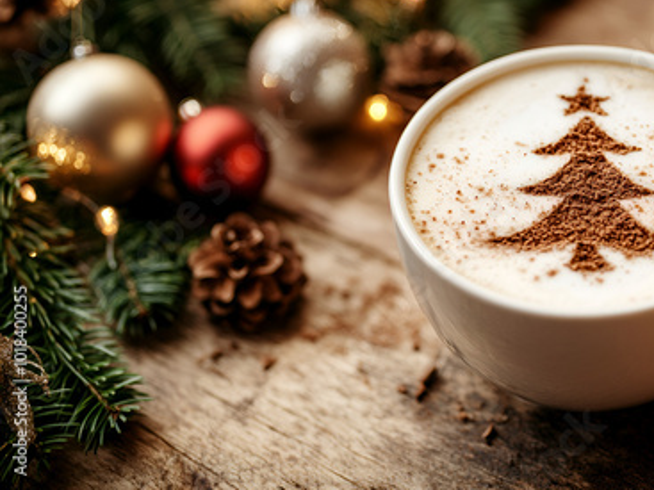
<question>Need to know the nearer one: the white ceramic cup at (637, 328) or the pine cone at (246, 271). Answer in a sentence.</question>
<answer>I'd say the white ceramic cup.</answer>
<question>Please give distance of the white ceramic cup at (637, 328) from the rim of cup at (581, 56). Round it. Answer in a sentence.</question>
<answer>It's about 11 cm.</answer>
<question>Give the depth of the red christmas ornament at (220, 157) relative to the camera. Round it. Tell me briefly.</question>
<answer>Roughly 45 cm from the viewpoint.</answer>
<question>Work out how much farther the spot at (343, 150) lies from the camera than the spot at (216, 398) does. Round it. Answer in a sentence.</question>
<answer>That's about 8 cm.</answer>
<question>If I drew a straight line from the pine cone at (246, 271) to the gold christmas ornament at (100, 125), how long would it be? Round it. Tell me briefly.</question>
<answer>roughly 8 cm</answer>
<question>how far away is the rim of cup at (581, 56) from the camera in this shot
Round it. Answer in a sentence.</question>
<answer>Its depth is about 41 cm.</answer>
